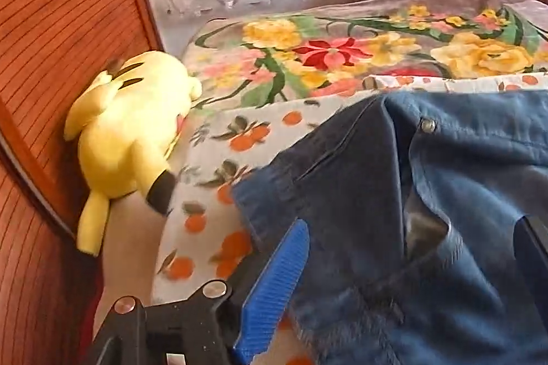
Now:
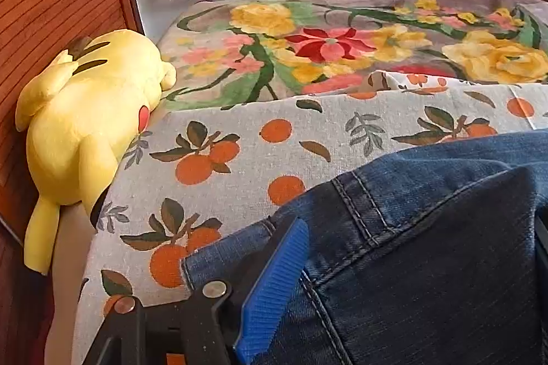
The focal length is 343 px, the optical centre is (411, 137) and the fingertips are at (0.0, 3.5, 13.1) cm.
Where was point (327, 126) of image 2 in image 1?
[322, 116]
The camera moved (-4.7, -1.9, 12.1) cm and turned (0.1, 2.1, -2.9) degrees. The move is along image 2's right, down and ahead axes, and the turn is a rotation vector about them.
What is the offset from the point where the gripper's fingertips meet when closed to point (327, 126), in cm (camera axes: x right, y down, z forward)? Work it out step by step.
Same point in image 1: (322, 116)
Lens distortion: too large to triangulate
Estimated depth ≈ 20.7 cm
Right of the camera = (x - centre x) * depth / focal length = (327 - 411) * 20.7 / 343 = -5.1 cm
Down from the camera = (y - centre y) * depth / focal length = (126 - 137) * 20.7 / 343 = -0.7 cm
Offset = (right, down, depth) - fingertips = (-5.1, -0.7, 20.7) - (0.0, 3.5, 13.1) = (-5.1, -4.2, 7.6) cm
Between the fingers? no
